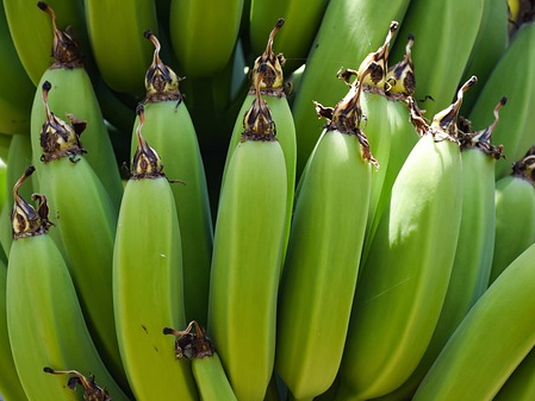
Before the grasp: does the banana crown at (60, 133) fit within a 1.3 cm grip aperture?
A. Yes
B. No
B. No
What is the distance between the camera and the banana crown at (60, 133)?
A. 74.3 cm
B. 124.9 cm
A. 74.3 cm
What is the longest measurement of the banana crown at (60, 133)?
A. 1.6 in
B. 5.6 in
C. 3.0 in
A. 1.6 in
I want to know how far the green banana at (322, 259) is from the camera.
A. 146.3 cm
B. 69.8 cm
B. 69.8 cm
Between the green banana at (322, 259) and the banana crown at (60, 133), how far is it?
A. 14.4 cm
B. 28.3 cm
A. 14.4 cm
